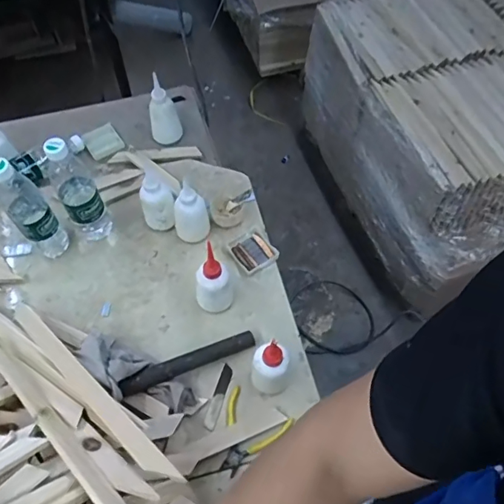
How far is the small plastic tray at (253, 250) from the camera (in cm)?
86.4
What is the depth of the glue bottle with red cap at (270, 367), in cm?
70.5
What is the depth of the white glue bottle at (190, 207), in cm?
83.1
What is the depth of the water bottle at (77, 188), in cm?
79.9
